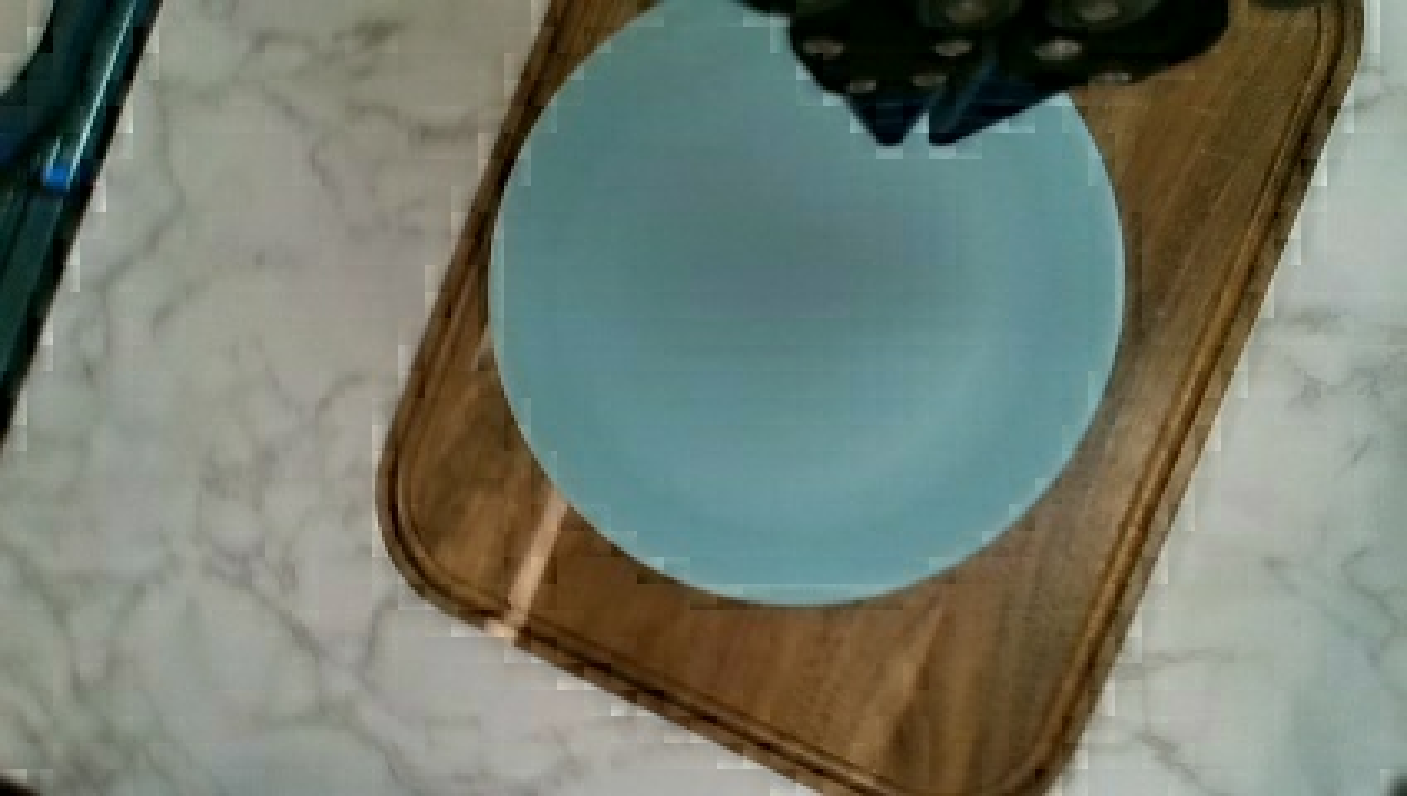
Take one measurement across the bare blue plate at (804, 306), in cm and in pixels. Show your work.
True span ≈ 25.1 cm
Opposite edges: (498, 232), (1093, 407)
Span in the image = sqrt((1093 - 498)^2 + (407 - 232)^2) = 620 px
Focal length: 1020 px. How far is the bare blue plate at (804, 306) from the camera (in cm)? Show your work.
Distance from the camera = focal length * true span / span in the image = 1020 * 25.1 / 620 = 41.3 cm
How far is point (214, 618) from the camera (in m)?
0.491
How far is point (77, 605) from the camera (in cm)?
50.6
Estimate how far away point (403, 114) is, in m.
0.483
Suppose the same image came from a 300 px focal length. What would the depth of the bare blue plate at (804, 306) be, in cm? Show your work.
Distance from the camera = focal length * true span / span in the image = 300 * 25.1 / 620 = 12.1 cm
